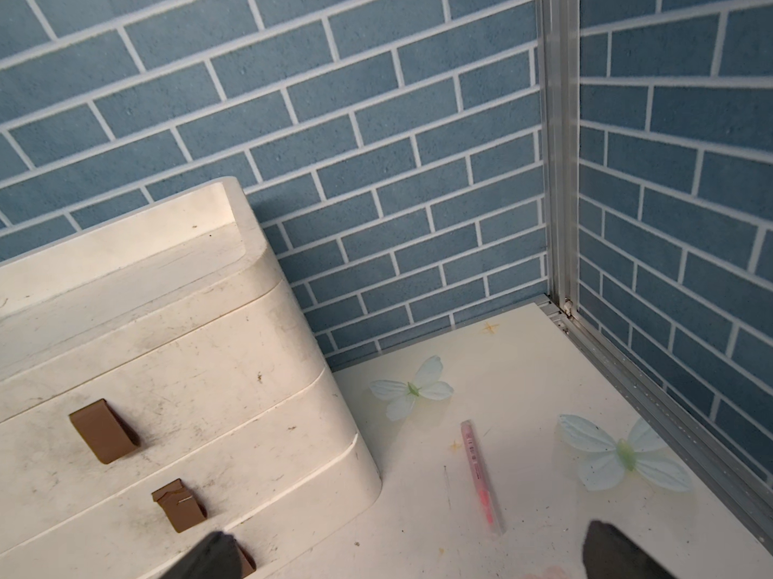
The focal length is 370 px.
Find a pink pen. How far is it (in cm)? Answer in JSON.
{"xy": [466, 425], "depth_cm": 40.7}
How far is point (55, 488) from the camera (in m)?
0.244
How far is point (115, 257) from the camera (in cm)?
35.9
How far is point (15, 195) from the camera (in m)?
0.417
